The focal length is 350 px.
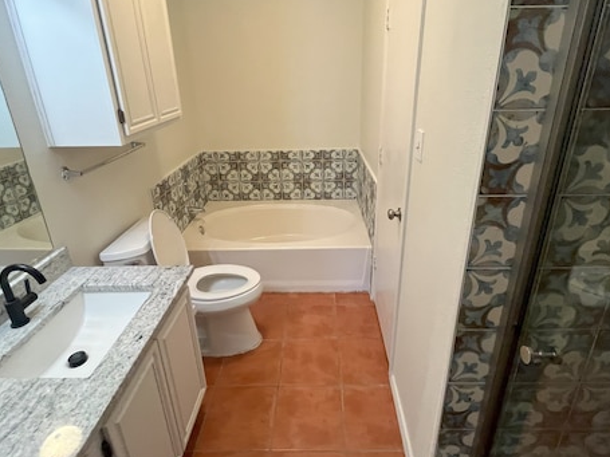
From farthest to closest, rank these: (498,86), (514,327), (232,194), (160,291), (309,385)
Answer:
(232,194) > (309,385) > (160,291) > (514,327) > (498,86)

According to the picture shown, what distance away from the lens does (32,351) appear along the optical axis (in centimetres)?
116

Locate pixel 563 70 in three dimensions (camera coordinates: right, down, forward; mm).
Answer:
(517, -317, 654)

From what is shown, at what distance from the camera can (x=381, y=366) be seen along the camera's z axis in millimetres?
2022

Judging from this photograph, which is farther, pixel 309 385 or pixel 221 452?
pixel 309 385

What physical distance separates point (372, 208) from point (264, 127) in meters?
1.23

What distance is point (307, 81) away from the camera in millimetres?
2809

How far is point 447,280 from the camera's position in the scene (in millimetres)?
1010

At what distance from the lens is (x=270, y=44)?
2699 mm

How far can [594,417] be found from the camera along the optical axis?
1.15 metres

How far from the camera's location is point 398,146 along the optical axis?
1.57 meters

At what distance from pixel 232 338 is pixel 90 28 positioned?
1671 millimetres

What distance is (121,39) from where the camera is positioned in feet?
4.44

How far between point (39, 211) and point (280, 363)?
1.40 metres

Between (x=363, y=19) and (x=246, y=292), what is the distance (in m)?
2.23

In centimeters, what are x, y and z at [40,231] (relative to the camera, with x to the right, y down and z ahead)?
(-101, 0, 137)

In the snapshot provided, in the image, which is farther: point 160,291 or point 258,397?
point 258,397

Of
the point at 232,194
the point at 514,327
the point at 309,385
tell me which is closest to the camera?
the point at 514,327

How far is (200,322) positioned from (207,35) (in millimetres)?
2187

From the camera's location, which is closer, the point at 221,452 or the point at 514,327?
the point at 514,327

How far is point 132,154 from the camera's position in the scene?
1.98 metres

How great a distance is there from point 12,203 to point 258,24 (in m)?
2.18

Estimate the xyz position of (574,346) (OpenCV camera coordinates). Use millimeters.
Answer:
(788, 339, 1032)
